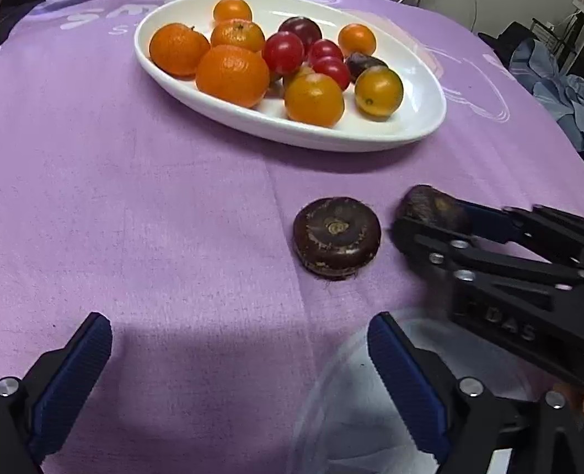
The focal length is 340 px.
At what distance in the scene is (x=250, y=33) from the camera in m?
0.223

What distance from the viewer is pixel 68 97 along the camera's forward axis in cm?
18.9

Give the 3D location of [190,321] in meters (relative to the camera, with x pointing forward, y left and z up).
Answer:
(0.133, 0.041, -0.035)

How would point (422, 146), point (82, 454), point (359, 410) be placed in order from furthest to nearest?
1. point (422, 146)
2. point (359, 410)
3. point (82, 454)

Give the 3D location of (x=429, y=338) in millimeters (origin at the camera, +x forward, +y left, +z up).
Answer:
(157, -71, -51)

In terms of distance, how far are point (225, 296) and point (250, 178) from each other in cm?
7.2

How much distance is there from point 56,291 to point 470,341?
0.208 metres

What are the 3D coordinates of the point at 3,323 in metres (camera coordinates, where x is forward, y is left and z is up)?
(0.104, 0.123, -0.040)

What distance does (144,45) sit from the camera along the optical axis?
197 millimetres

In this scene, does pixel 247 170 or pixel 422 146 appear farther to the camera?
pixel 422 146

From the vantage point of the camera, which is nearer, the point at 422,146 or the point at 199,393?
the point at 199,393

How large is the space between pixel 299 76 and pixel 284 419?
183 millimetres

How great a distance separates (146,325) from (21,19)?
1.441ft

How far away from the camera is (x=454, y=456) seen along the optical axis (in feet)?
0.173

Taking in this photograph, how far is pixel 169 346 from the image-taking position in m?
0.125

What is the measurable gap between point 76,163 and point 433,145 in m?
0.260

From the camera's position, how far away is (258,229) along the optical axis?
0.168 m

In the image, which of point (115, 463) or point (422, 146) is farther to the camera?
point (422, 146)

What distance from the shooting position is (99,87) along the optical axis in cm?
20.1

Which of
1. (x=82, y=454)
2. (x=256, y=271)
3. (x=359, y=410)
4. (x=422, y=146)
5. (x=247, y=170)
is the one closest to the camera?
(x=82, y=454)

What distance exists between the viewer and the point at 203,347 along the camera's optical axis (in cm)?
12.9

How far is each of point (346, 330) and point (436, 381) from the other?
0.235 ft

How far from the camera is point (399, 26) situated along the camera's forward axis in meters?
0.397
